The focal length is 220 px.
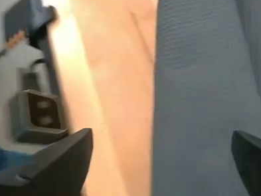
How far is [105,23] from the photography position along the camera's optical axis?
0.253m

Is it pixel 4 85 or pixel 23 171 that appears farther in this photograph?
pixel 4 85

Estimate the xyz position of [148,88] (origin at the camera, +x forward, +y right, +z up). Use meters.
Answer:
(0.201, 0.017, 0.009)

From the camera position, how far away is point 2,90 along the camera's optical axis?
1763 mm

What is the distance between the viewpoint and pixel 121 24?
240mm

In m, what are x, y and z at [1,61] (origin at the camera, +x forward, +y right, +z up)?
(1.899, -1.098, 0.310)

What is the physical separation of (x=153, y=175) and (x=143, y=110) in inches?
2.28

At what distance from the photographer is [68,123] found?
0.238 m

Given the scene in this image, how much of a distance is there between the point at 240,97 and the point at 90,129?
0.109 meters

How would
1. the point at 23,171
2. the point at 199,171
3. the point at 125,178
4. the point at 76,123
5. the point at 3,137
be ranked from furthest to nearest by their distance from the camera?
the point at 3,137 > the point at 76,123 > the point at 125,178 > the point at 199,171 > the point at 23,171

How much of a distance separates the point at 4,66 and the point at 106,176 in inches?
77.55

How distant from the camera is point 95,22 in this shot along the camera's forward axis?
26.2 cm

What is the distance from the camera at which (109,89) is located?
0.224 meters

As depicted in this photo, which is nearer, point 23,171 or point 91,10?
point 23,171

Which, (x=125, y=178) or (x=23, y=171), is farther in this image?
(x=125, y=178)

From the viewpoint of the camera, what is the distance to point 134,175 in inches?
7.35

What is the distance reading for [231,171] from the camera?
0.141m

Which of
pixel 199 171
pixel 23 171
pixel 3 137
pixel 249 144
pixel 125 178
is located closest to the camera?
pixel 23 171

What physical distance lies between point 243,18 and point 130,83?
0.374 feet

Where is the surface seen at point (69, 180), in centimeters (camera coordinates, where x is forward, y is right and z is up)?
(8.1, -2.2, -3.1)

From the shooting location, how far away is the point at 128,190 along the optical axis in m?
0.186

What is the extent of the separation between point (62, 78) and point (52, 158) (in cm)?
20.6

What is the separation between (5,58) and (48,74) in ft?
6.173
